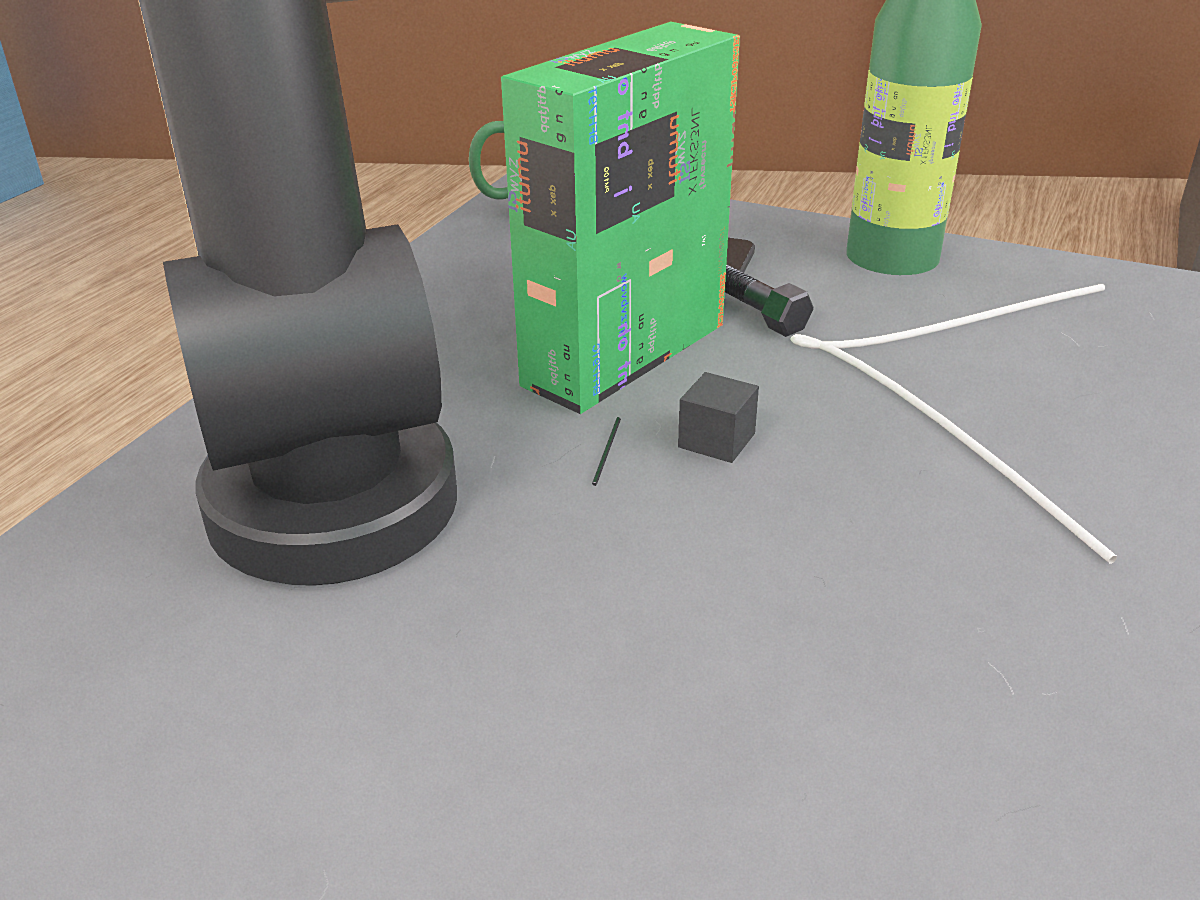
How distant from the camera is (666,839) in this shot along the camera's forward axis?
0.462 meters

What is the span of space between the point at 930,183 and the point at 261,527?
1.849ft

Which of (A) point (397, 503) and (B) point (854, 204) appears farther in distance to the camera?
(B) point (854, 204)

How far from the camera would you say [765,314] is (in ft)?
2.651

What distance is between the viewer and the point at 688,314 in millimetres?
785

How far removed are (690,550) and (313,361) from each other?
226mm

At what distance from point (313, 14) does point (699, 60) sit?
0.852ft

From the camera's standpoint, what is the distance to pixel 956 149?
85.1 cm

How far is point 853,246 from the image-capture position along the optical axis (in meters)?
0.909

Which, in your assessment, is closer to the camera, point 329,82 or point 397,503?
point 329,82

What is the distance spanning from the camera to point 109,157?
354.1cm

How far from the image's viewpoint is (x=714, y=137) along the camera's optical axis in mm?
729

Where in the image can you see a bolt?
(773,304)

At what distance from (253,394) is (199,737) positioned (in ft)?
0.527

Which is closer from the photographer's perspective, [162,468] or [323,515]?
[323,515]

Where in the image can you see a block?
(717,416)

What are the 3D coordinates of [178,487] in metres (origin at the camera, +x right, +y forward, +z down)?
(-0.252, 0.668, 0.022)

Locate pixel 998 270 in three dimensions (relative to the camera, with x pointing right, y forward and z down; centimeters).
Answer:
(32.2, 90.0, -14.5)

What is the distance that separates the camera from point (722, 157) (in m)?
0.745
